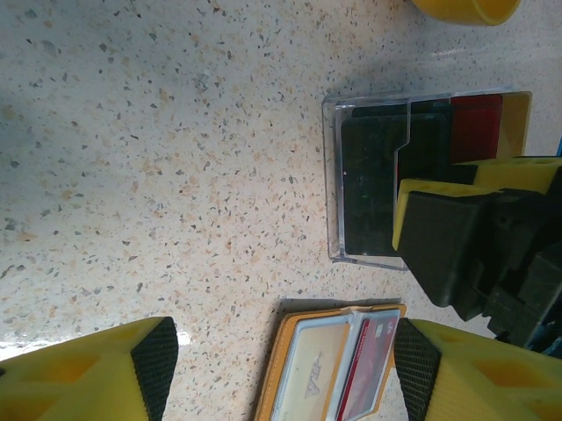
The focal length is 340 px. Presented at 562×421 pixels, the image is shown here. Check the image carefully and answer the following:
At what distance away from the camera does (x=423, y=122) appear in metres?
0.189

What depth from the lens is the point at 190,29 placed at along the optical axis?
14.3 cm

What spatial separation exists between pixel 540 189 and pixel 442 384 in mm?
144

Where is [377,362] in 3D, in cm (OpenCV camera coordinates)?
(8.1, 12.8, 28.6)

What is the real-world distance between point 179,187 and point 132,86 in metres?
0.045

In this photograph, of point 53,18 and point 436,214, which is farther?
point 436,214

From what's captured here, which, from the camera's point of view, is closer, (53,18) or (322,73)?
(53,18)

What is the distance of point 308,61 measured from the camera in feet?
0.616

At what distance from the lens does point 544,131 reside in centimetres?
51.2

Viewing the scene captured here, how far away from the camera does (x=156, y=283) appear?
0.511ft

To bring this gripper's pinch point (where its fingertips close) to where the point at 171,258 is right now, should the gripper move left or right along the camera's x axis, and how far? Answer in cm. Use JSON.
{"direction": "left", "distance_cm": 5.2}

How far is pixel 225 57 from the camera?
0.155 metres

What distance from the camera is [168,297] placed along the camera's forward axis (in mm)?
161

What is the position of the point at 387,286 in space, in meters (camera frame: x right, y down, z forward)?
(0.092, 0.066, 0.293)

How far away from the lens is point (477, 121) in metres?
0.196

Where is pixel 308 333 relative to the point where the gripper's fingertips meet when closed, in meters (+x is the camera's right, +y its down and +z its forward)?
(0.016, 0.045, 0.125)

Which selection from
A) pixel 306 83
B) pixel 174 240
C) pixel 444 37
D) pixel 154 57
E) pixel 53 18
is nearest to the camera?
pixel 53 18

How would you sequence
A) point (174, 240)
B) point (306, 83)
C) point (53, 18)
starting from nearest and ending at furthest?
point (53, 18) → point (174, 240) → point (306, 83)

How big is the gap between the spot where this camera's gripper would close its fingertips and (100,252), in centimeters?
8.8

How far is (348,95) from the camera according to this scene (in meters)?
0.213

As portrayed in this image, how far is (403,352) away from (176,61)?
13.5cm

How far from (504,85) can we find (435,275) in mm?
323

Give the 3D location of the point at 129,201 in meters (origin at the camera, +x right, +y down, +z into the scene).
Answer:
(-0.063, -0.004, 0.141)

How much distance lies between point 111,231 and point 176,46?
81mm

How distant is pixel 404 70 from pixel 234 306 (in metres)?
0.202

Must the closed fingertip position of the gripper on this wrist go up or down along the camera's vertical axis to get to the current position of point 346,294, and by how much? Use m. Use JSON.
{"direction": "down", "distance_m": 0.029}

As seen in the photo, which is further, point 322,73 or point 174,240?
point 322,73
